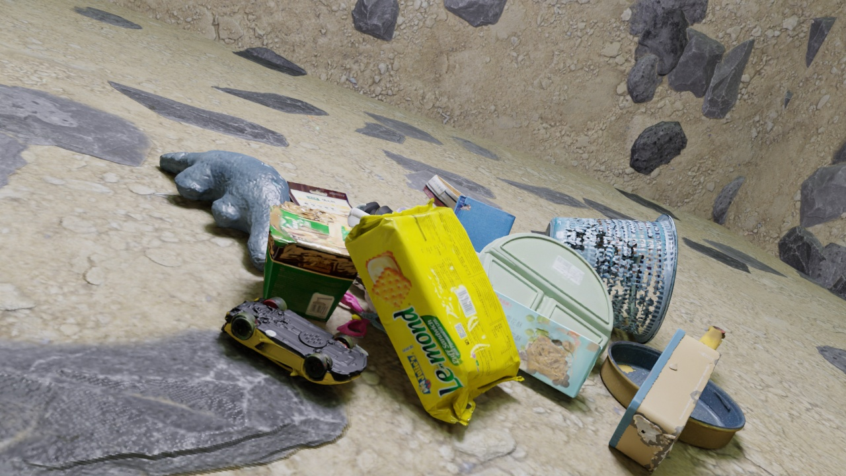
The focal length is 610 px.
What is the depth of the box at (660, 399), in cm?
72.2
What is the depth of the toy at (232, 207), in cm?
89.5
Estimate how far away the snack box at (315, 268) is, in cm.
71.9
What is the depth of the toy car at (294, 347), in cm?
61.3
